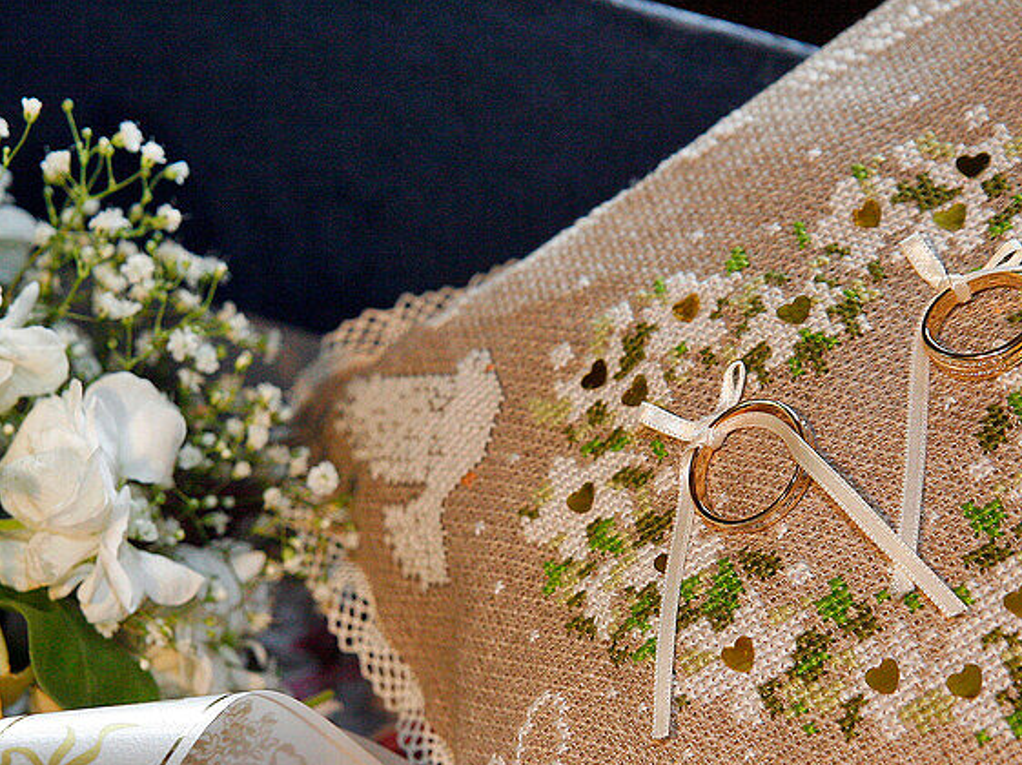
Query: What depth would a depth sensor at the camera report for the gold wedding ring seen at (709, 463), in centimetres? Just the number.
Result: 30
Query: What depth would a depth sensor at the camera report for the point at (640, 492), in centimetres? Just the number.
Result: 31
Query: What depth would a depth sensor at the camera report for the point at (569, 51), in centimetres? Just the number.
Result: 41
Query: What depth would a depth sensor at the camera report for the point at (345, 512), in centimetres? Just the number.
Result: 37
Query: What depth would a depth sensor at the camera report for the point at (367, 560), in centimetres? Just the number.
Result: 36
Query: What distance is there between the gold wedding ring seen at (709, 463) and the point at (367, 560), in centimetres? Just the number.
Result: 9
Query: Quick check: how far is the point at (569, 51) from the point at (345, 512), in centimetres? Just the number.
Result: 12
